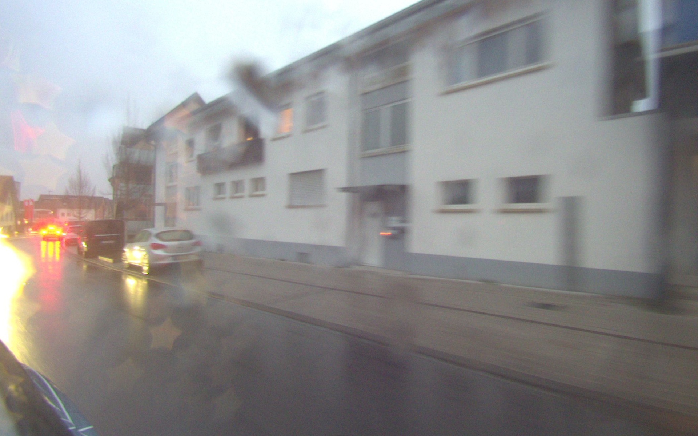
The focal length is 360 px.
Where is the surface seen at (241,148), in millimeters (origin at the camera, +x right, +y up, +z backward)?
(-4875, 3170, -17288)

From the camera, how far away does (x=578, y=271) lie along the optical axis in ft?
24.2

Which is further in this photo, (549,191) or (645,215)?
(549,191)

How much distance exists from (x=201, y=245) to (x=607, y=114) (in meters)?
11.5

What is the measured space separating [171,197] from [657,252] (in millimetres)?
23742

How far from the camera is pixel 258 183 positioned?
16.6 metres

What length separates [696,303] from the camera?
589cm

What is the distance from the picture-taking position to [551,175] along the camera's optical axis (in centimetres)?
783

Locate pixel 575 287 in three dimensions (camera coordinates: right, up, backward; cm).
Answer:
(474, -141, -742)

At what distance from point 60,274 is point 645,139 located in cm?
1611

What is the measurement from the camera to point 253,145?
50.7 feet

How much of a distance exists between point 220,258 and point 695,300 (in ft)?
49.8

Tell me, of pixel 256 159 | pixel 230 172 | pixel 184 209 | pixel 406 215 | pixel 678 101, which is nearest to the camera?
pixel 678 101

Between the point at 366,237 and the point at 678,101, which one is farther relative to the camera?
the point at 366,237

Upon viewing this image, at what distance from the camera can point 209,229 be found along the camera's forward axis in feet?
62.5

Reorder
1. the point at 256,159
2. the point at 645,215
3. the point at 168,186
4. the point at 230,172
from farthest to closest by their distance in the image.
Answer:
the point at 168,186, the point at 230,172, the point at 256,159, the point at 645,215

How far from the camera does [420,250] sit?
33.0 ft

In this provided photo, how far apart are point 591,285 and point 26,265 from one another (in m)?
19.0

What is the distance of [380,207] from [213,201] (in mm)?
10783

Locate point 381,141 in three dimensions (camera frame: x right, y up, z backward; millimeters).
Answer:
(1155, 2238, -11134)

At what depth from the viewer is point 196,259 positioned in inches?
468

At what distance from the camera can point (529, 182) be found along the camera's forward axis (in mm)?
8230

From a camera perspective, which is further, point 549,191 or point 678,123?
point 549,191
